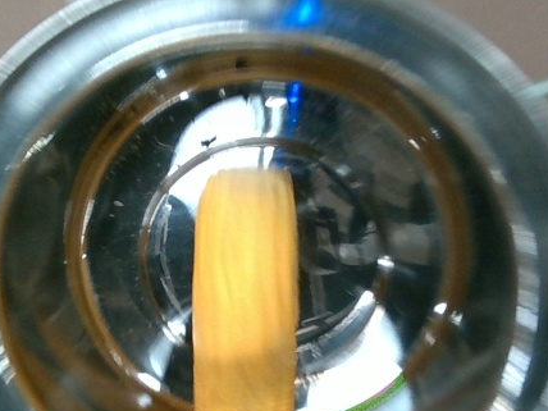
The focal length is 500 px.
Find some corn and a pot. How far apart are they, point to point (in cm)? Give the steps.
Corn: pixel (245, 283), depth ≈ 20.3 cm
Pot: pixel (455, 259), depth ≈ 25.6 cm
Offset in the image plane ≈ 10.7 cm
Depth offset = 25.6 − 20.3 = 5.3 cm
Distance = √(offset in the image plane² + depth offset²) = √(10.7² + 5.3²) = 11.9 cm
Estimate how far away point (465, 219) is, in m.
0.247
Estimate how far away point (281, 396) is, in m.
0.214
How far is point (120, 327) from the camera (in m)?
0.276
